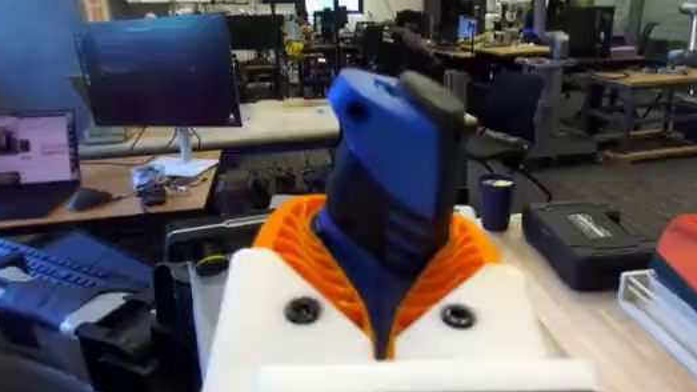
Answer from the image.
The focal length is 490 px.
distance camera to point (x=507, y=23) - 5.17 m
Euclidean distance point (x=509, y=26) to point (x=681, y=82) - 1.85 m
camera range to point (x=191, y=343) - 0.35 m
farther item, point (x=623, y=178) vs point (x=509, y=26) - Point (x=509, y=26)
point (x=207, y=314)/point (x=681, y=82) farther from lens - Point (x=681, y=82)
